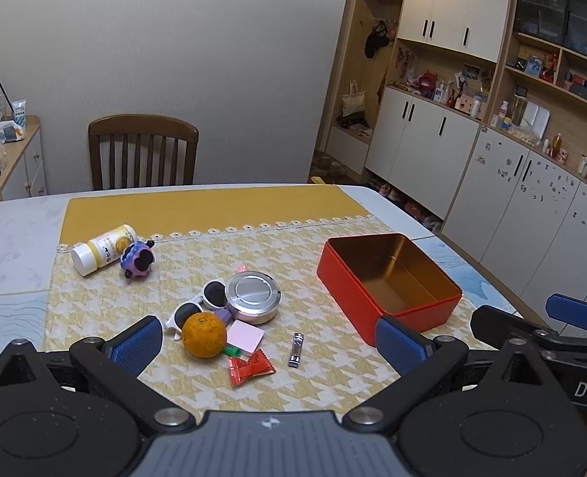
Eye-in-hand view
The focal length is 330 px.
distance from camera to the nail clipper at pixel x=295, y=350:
16.1 inches
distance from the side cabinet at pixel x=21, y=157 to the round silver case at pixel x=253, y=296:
32.7 inches
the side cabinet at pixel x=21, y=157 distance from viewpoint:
27.3 inches
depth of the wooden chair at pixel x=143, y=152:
47.6 inches
